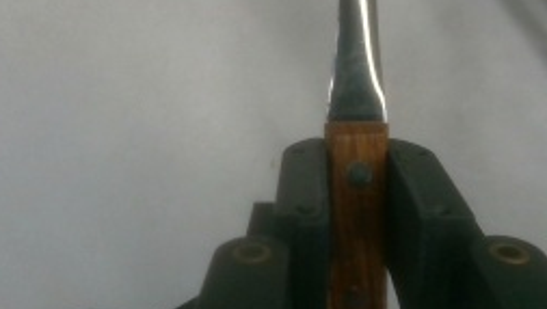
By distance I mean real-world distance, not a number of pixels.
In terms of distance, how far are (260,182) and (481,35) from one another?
0.090 metres

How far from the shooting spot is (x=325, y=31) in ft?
0.517

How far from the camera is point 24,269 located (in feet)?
0.516

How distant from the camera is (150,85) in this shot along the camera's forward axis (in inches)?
6.27

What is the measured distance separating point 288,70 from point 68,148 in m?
0.077

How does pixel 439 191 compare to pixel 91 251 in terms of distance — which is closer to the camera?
pixel 439 191

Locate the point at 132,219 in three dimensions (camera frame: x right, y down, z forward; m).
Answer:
(-0.045, 0.021, 0.157)

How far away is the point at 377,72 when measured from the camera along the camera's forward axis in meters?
0.084

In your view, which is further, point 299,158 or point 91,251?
point 91,251

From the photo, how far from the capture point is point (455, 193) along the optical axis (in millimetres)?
73

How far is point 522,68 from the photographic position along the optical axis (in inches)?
6.05

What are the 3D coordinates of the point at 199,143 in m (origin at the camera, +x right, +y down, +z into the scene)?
(-0.024, -0.004, 0.157)

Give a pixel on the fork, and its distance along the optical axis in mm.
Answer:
[355,48], 84 mm

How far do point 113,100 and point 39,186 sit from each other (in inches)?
1.43

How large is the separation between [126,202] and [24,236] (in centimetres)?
3.4

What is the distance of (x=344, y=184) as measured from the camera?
0.083 meters

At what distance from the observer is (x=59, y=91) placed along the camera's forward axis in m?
0.160
